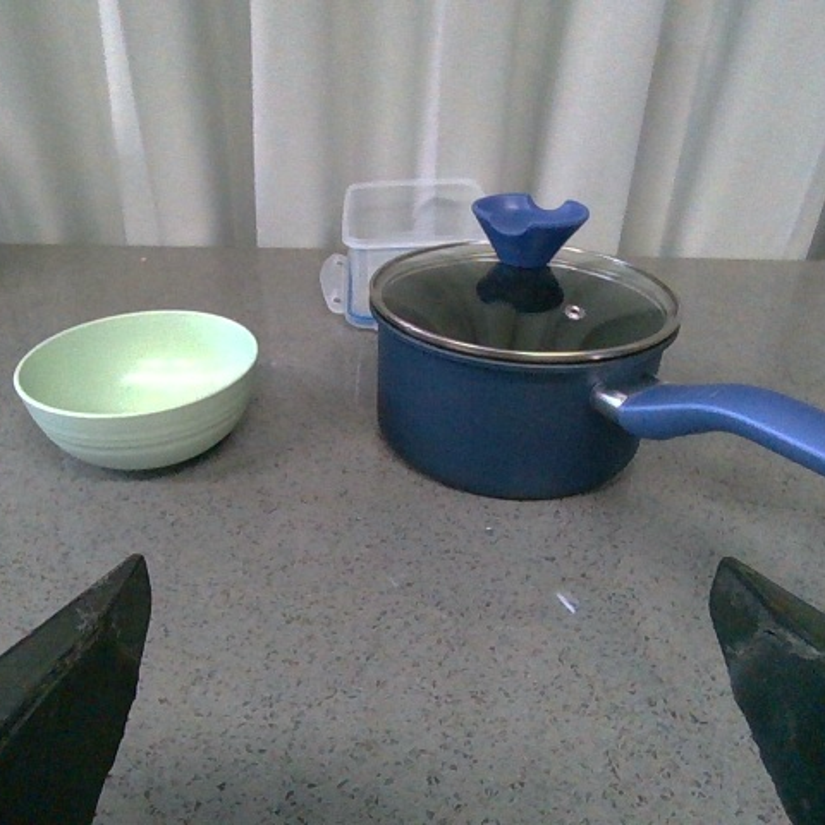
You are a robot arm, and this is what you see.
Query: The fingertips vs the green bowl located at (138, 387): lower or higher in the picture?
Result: In the picture, the fingertips appear lower than the green bowl located at (138, 387).
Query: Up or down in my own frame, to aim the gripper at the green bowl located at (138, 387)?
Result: Shift down.
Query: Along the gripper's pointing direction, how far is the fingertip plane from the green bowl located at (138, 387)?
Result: About 31.4cm along the axis.
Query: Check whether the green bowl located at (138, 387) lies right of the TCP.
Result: No.
